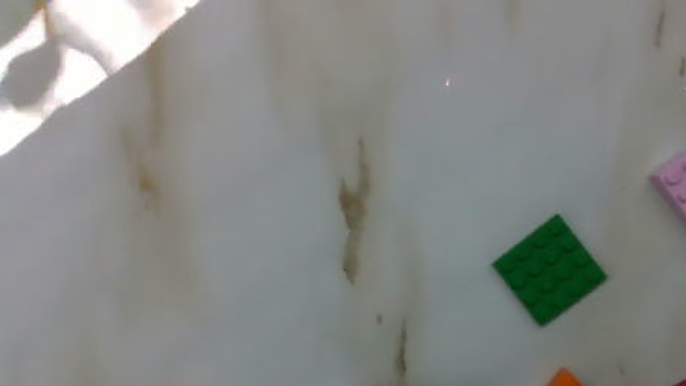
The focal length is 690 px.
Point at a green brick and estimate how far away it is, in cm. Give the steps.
Position in the image: (551, 272)
Edge pixels: (524, 238), (575, 303)
Apparent size = sqrt((575 - 524)**2 + (303 - 238)**2) = 83 px
True size ~ 3.2 cm
Distance = focal length * true size / apparent size = 690 * 3.2 / 83 = 26.6 cm
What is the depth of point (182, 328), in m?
0.28
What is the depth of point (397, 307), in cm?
27.2
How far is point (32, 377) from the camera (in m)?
0.28
